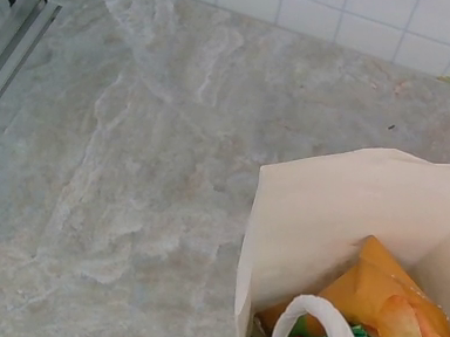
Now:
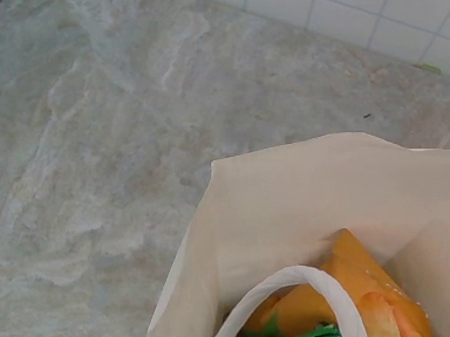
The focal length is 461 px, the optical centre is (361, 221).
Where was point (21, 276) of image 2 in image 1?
[68, 274]
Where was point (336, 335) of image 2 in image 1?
[363, 336]
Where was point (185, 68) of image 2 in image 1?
[220, 80]
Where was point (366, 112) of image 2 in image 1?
[390, 124]
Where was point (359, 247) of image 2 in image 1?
[383, 254]
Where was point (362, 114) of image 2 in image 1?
[387, 125]
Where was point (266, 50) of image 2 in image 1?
[296, 64]
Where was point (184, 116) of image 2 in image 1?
[218, 126]
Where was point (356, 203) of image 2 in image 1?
[383, 213]
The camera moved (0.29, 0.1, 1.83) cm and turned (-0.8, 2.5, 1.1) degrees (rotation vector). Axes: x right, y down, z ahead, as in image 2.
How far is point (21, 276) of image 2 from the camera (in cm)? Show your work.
Match in image 1: (68, 274)
Lens distortion: too large to triangulate
Depth by eye ≈ 34.9 cm
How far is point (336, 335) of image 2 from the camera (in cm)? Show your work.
Match in image 1: (363, 336)
Lens distortion: small
With the camera's turn undone = (363, 336) rotated by (0.8, -2.5, -1.1) degrees = (345, 329)
Disparity in x = 345 - 336 = 9 px, too small to triangulate
Depth by eye ≈ 25.8 cm
